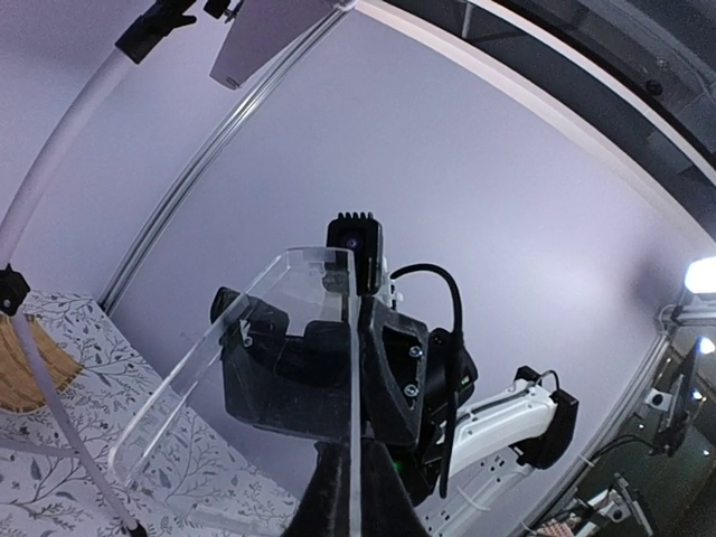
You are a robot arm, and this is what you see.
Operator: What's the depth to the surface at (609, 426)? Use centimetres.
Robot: 61.0
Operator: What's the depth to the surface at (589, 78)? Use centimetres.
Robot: 190.0
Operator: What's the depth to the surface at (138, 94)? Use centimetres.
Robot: 53.1
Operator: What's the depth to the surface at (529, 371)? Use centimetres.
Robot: 43.4
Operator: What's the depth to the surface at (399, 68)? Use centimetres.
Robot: 77.4
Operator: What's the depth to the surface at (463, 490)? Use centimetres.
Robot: 43.1
